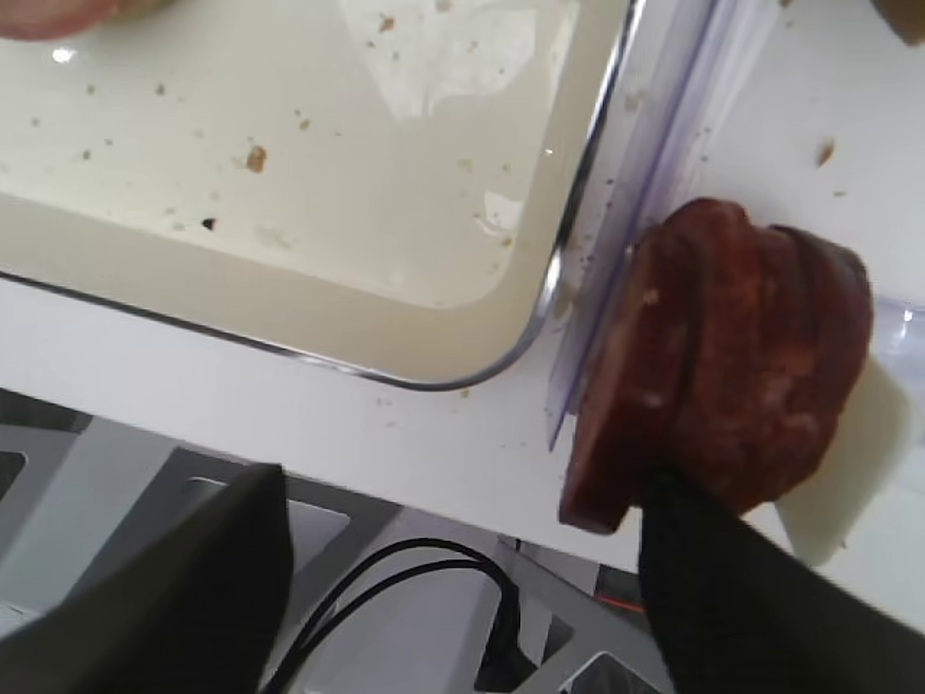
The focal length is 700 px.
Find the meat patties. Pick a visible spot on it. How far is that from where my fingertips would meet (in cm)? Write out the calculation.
Where the fingertips would meet: pixel (465, 520), depth ≈ 11.9 cm
Meat patties: pixel (723, 363), depth ≈ 11.8 cm
Forward = object depth - fingertip depth = 11.8 - 11.9 = -0.1 cm
Right of the fingertips ≈ 4.3 cm
Down from the fingertips ≈ -2.7 cm
Straight-line distance = √(forward² + right² + down²) = √((-0.1)² + 4.3² + (-2.7)²) = 5.1 cm
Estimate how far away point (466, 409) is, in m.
0.205
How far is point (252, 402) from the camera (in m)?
0.215
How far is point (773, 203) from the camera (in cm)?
16.4
